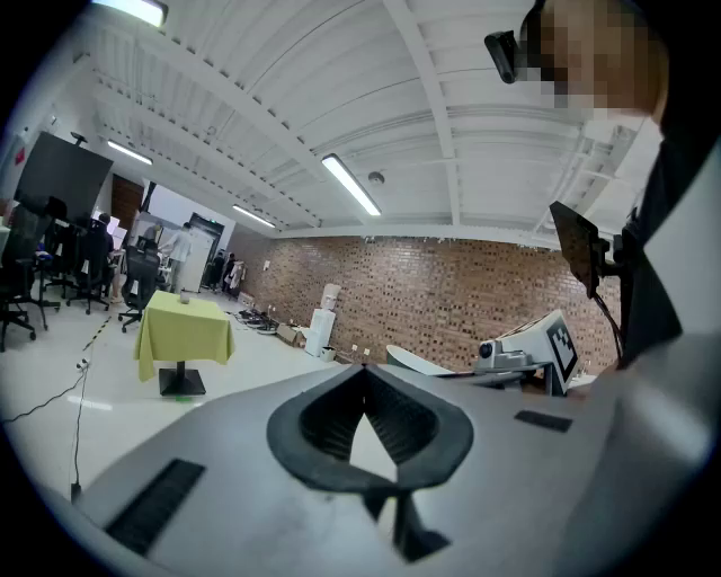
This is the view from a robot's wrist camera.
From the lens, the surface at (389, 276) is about 283 cm away.
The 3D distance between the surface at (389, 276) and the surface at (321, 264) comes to 166 cm.
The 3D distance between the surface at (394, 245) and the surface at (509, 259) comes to 182 cm.
